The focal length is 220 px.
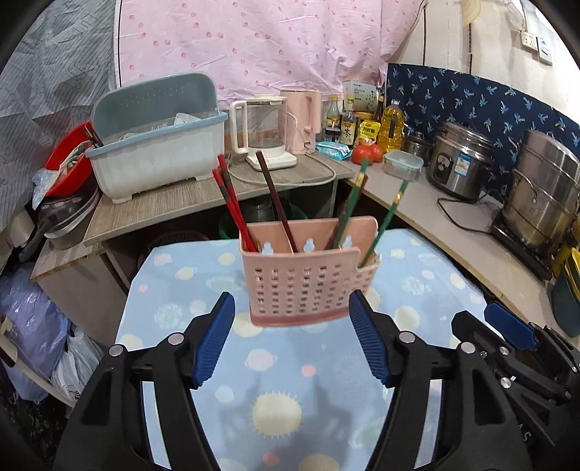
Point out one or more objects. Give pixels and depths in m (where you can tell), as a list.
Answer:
- pink perforated utensil holder (307, 279): 0.269 m
- pink kettle (302, 119): 0.697 m
- wooden shelf (174, 207): 0.477 m
- blue patterned cloth (282, 405): 0.221 m
- steel pot (543, 195)
- glass kettle (265, 133)

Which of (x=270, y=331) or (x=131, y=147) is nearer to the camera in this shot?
(x=270, y=331)

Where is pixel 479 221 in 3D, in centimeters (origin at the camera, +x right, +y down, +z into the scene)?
(62.2, -4.4, 53.7)

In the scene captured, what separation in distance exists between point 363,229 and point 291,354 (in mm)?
207

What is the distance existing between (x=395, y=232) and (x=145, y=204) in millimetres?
650

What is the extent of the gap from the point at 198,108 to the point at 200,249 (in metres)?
0.478

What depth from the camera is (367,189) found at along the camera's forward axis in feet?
2.116

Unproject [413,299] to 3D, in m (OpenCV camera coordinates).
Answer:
(0.228, 0.120, 0.358)

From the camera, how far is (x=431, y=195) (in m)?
0.648

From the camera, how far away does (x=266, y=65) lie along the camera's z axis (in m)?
0.679

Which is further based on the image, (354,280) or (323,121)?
(323,121)

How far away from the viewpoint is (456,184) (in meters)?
0.615

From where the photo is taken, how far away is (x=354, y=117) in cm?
90.7

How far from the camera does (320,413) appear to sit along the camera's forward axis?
212mm

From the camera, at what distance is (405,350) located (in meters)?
0.066

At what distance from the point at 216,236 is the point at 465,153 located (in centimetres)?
94.0

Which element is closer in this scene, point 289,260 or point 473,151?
point 289,260

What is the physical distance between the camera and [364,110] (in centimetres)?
100.9
